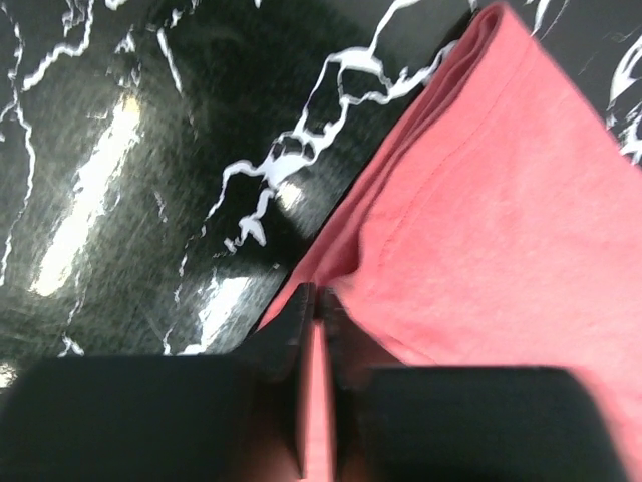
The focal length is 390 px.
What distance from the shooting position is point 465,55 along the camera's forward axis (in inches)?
5.62

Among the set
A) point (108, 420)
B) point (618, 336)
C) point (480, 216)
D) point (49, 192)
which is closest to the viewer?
point (108, 420)

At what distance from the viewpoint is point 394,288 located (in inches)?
6.92

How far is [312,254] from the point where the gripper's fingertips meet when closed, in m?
0.018

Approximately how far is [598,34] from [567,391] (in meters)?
0.181

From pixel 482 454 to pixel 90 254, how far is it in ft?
0.474

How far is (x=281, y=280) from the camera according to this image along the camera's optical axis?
0.532 feet

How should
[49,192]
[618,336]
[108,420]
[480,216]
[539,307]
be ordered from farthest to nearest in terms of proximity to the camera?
[618,336]
[539,307]
[480,216]
[49,192]
[108,420]

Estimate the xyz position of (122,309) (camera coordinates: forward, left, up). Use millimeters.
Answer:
(149, 77, -25)

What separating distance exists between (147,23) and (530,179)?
15.8cm

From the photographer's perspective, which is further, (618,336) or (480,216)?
(618,336)

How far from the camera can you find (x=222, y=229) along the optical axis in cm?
14.7

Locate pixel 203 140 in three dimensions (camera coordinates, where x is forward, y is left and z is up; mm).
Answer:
(133, 41, 36)

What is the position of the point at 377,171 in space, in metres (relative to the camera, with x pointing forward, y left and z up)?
(0.153, -0.022, 0.029)

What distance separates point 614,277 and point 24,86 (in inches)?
10.84

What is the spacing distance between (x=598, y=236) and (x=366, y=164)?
133mm

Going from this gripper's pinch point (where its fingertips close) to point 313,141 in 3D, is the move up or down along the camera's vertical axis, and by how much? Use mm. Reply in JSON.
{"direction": "up", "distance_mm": 57}

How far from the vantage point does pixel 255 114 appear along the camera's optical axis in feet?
0.441

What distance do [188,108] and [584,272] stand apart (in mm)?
207

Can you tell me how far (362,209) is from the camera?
0.508ft

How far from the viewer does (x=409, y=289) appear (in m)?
0.178

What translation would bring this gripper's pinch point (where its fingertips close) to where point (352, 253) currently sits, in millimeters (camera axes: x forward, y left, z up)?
(11, -14, 16)

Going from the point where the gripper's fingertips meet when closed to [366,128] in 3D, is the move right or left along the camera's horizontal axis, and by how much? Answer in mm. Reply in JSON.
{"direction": "right", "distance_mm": 18}

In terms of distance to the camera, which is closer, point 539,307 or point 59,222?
point 59,222

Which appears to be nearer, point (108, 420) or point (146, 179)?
point (108, 420)

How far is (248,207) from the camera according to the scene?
5.77 inches

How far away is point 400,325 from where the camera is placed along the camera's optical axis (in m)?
0.185
